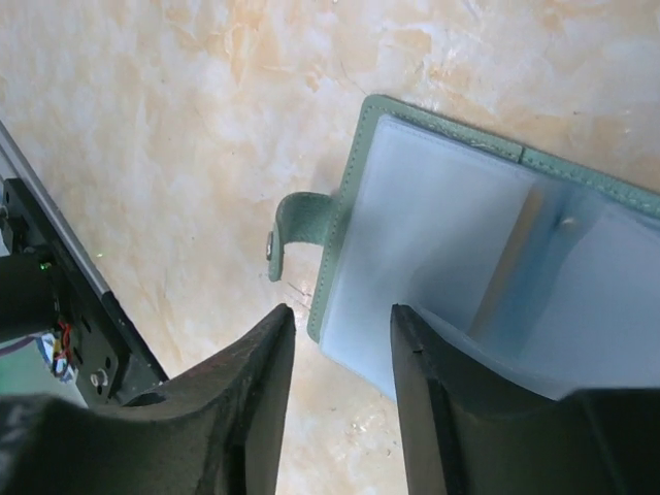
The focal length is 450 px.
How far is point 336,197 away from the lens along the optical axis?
174mm

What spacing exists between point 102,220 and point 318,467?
215 millimetres

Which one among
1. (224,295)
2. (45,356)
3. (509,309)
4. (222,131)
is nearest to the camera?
(509,309)

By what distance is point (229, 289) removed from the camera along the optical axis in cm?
23.2

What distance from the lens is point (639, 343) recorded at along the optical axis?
112mm

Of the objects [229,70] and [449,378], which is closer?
[449,378]

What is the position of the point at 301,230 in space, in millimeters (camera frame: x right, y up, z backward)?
(-11, 7, -174)

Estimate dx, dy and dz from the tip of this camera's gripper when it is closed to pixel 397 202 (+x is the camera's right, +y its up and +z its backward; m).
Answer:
(0.018, 0.037, -0.003)

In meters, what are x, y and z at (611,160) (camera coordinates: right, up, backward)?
(0.074, 0.023, -0.112)

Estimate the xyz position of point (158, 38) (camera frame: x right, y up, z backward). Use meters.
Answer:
(-0.086, 0.105, -0.228)

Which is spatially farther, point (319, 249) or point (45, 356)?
point (45, 356)

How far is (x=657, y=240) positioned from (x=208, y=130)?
0.186 m

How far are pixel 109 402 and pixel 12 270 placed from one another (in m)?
0.117

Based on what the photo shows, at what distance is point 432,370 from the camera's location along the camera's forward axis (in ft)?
0.288

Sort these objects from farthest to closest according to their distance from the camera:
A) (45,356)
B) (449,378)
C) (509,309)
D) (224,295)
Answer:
(45,356)
(224,295)
(509,309)
(449,378)

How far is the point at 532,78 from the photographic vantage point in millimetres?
121

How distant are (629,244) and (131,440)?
11.9cm

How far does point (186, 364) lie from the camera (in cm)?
27.5

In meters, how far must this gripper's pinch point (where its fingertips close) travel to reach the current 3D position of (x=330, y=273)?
0.035

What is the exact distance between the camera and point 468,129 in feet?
0.444

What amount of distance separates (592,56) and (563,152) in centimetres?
2.5

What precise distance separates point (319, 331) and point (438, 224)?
78 millimetres

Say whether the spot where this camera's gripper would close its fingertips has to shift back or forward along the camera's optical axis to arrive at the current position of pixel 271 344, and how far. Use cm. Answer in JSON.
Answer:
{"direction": "back", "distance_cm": 4.2}

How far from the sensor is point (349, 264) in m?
0.171

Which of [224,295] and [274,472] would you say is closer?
[274,472]

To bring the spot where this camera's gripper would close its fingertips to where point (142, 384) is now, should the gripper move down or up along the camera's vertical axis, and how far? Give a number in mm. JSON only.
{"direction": "down", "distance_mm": 72}

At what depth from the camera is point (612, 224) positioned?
0.368ft
